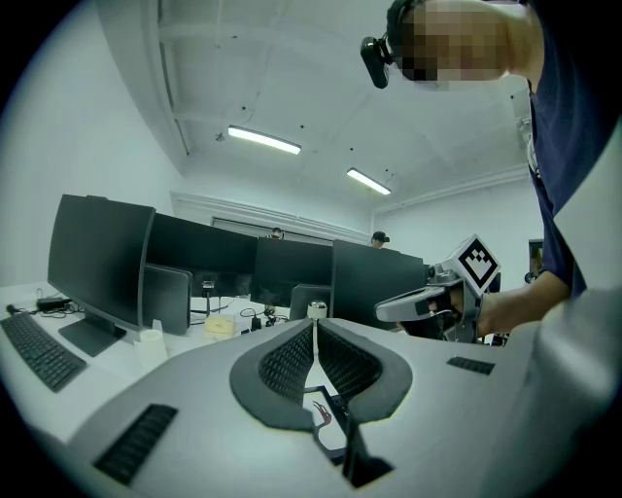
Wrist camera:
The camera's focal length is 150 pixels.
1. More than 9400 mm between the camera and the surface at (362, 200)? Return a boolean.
false
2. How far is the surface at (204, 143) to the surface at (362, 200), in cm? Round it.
My estimate is 437 cm.
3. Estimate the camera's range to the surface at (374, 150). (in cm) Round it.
That's 251 cm.
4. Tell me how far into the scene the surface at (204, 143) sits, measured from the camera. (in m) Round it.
Its depth is about 2.37 m.
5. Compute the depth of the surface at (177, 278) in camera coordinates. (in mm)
About 403 mm from the camera.
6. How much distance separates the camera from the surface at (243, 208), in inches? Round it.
That's 113 in.
